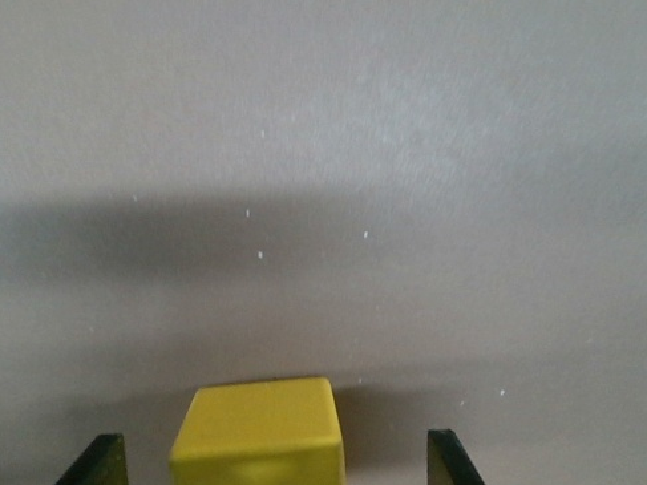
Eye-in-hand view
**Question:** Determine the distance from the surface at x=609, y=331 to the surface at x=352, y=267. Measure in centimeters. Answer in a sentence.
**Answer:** The segment joining the surface at x=609, y=331 and the surface at x=352, y=267 has a length of 10.0 cm.

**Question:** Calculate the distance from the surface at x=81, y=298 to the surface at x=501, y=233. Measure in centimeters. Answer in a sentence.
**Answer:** The distance separating the surface at x=81, y=298 and the surface at x=501, y=233 is roughly 15.2 cm.

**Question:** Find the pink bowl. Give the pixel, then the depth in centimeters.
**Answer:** I can't see the pink bowl here.

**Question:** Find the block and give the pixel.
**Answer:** x=262, y=473

